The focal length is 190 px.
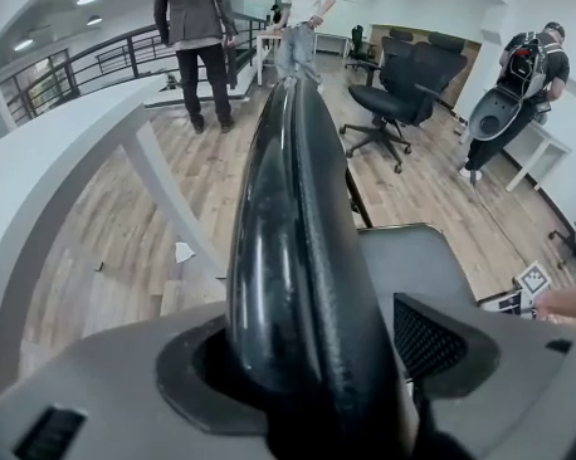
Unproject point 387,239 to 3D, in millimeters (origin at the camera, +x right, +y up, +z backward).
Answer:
(275, -33, -483)

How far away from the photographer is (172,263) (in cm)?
92.0

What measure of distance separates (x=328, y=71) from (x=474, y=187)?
380.7cm

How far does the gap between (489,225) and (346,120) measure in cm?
169.1

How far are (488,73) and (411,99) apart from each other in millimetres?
2394

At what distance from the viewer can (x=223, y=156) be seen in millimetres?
1365

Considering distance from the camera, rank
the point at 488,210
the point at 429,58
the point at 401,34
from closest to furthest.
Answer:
the point at 429,58
the point at 488,210
the point at 401,34

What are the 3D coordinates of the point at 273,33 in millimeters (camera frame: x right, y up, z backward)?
(-381, 2791, -1926)

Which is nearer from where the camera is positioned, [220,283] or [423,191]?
[220,283]

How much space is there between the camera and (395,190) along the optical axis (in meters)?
1.138

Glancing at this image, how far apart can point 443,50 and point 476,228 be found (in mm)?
1389

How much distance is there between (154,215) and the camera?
1.079 m

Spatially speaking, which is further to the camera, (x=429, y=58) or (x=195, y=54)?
(x=195, y=54)

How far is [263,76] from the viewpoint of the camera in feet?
8.943

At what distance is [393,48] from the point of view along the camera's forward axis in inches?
52.75

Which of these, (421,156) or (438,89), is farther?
(421,156)

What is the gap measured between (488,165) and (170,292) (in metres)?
3.043

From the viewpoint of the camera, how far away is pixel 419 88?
733 millimetres

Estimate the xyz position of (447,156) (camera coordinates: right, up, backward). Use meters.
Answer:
(1.597, 0.720, -1.399)

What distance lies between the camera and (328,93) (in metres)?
2.233

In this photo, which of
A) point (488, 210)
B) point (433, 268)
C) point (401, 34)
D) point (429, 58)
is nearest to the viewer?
point (433, 268)

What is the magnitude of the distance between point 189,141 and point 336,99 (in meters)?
1.858

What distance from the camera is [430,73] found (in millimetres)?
842
